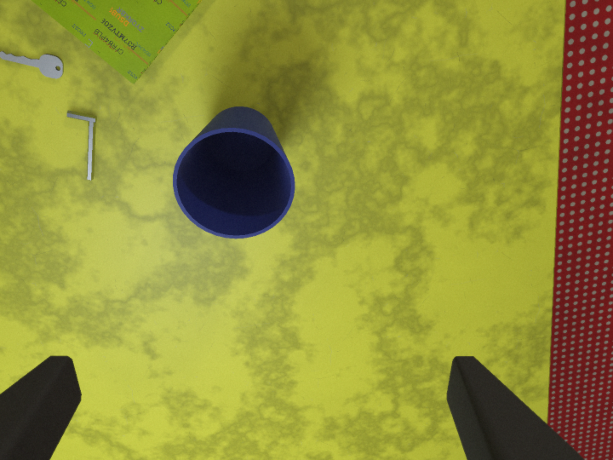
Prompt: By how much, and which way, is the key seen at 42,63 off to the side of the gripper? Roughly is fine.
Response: Left: 0.21 meters

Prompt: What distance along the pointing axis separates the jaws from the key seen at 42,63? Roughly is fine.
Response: Around 0.35 meters

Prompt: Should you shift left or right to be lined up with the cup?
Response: Left

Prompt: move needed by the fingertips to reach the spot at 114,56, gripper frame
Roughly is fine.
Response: Left: 0.14 meters; up: 0.03 meters; forward: 0.33 meters

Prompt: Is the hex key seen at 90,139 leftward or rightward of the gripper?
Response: Left

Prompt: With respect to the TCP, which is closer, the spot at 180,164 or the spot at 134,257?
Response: The spot at 180,164

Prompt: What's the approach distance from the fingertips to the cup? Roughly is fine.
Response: Around 0.35 meters

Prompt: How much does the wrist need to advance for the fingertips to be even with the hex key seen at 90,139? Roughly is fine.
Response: Around 0.35 meters

